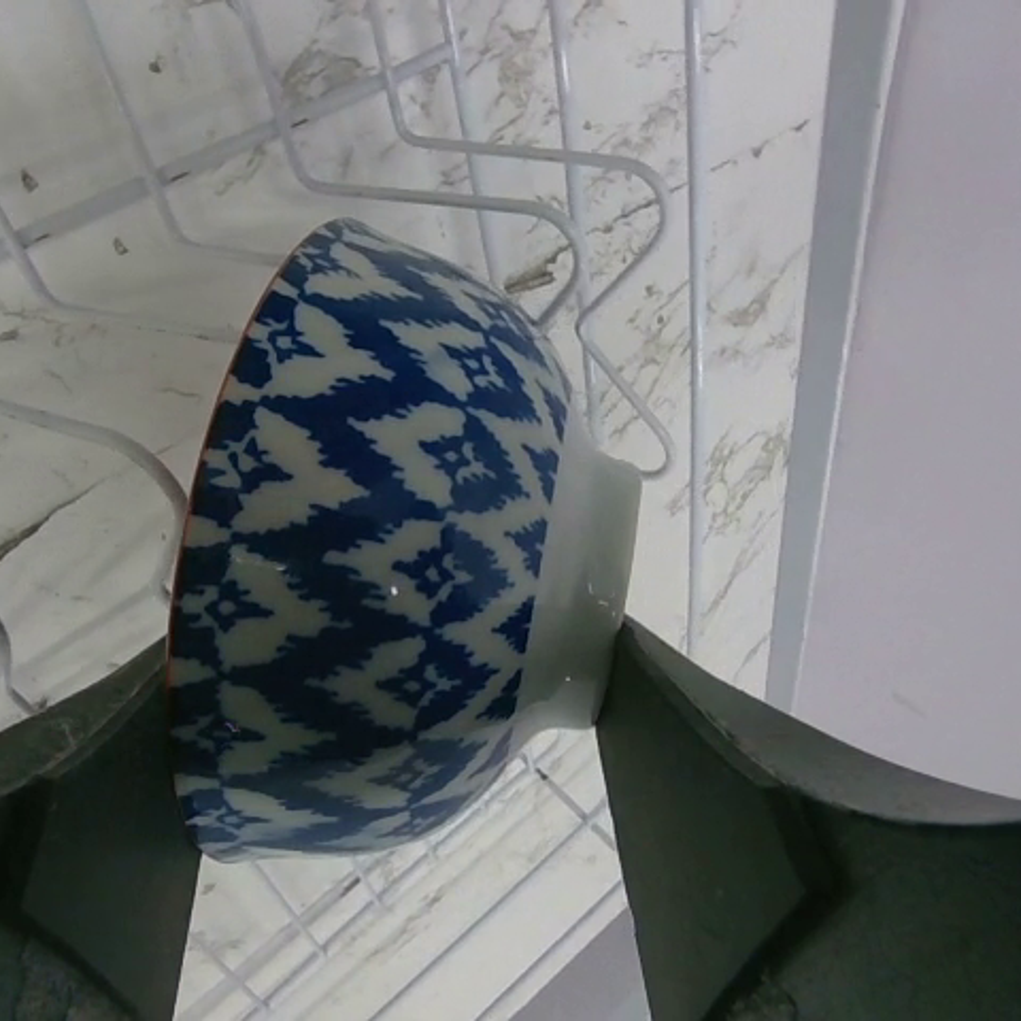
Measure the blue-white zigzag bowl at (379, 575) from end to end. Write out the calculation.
Physical size ≈ 9.2 cm
Endpoints: (356, 852), (454, 267)
Apparent size = √((454 - 356)² + (852 - 267)²) = 593 px
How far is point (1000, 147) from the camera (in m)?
0.333
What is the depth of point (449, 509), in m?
0.109
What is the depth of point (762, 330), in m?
0.372
